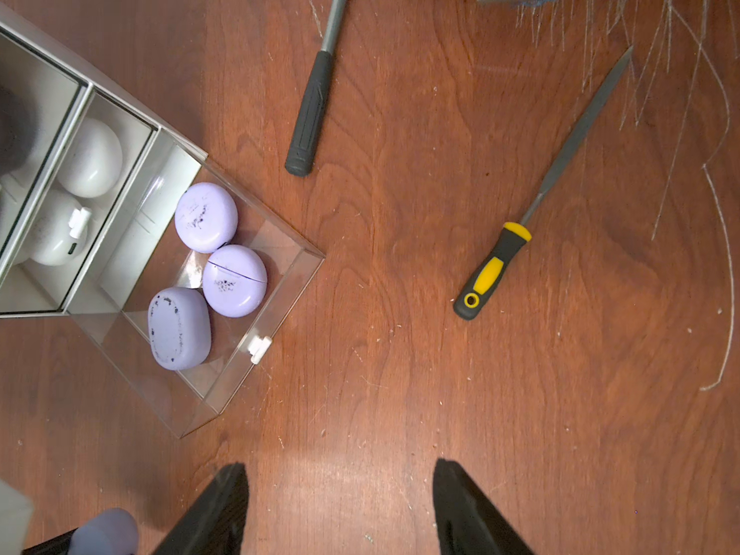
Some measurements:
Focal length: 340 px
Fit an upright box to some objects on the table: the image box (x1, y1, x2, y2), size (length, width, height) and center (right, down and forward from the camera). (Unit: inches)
1. black handled metal tool: [454, 48, 633, 320], [6.8, 0.6, 0.6], [4.1, -1.9, 8.3] in

